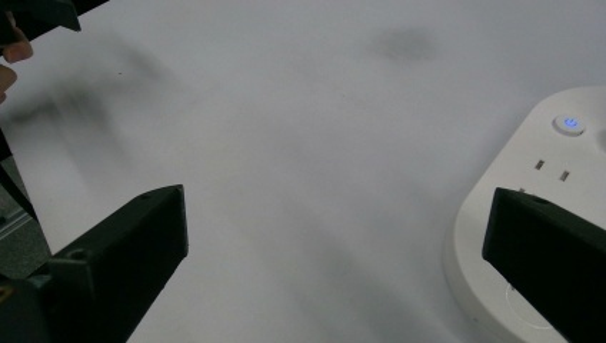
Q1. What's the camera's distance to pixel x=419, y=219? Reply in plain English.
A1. Close to 20.3 centimetres.

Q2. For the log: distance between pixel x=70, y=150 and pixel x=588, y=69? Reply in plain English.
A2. 45.9 centimetres

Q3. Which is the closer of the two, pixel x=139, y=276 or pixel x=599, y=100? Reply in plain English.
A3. Pixel x=139, y=276 is closer to the camera.

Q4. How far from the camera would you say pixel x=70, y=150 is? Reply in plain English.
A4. 30.3 centimetres or so.

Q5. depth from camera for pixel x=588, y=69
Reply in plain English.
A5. Depth: 24.2 centimetres.

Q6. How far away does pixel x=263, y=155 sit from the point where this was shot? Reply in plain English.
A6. Depth: 25.5 centimetres.

